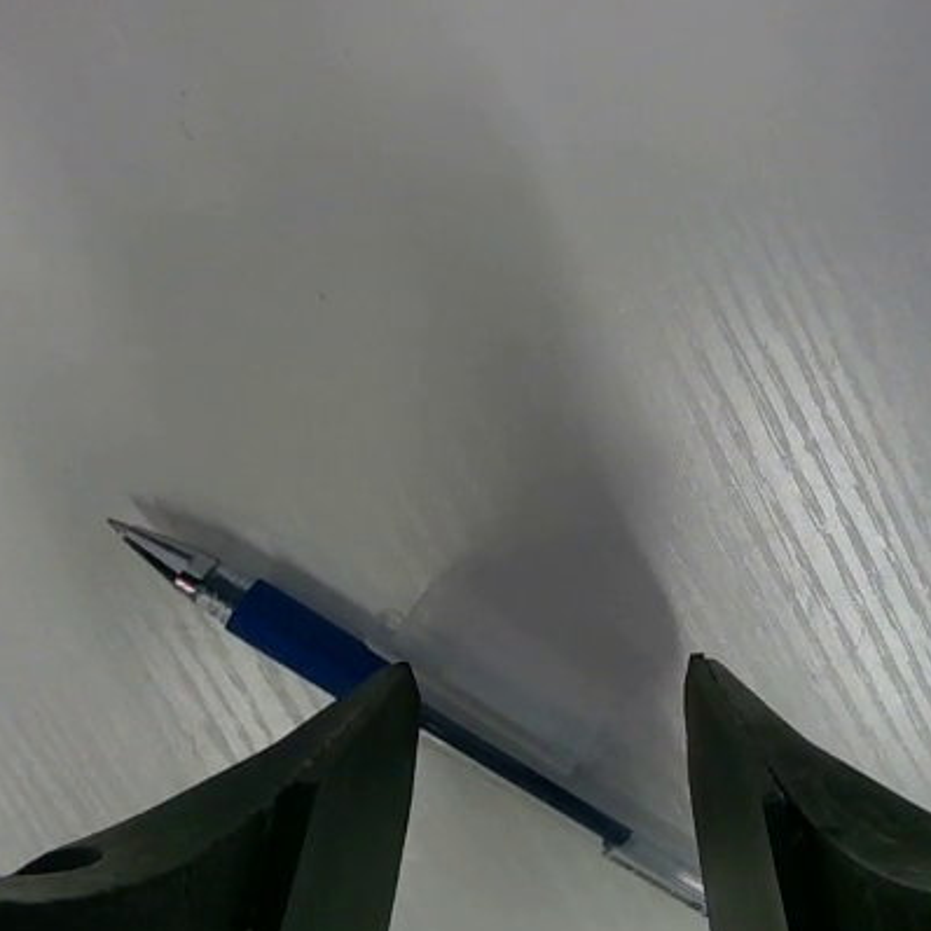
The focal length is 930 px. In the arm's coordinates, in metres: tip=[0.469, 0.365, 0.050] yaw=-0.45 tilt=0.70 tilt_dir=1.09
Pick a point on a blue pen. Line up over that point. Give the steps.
Blue pen: at (326, 663)
Going straight down, the gripper lands at: (551, 654)
Error right in the picture: about -0.038 m
Error up in the picture: about 0.001 m
Picture right, in the arm's axes = (cos(yaw), sin(yaw)) = (cos(-0.45), sin(-0.45)) = (0.900, -0.435)
Picture up, in the arm's axes = (-sin(yaw), cos(yaw)) = (0.435, 0.900)
Move = error right * picture right + error up * picture up = -0.038 * (0.900, -0.435) + 0.001 * (0.435, 0.900) = (-0.034, 0.017) m
Goal = tip + move = (0.469, 0.365) + (-0.034, 0.017) = (0.435, 0.382) m
Distance to move = sqrt((-0.034)^2 + 0.017^2) = 0.038 m
Lined up to begin with (within 0.02 m)? 0.038 >= 0.02, so no
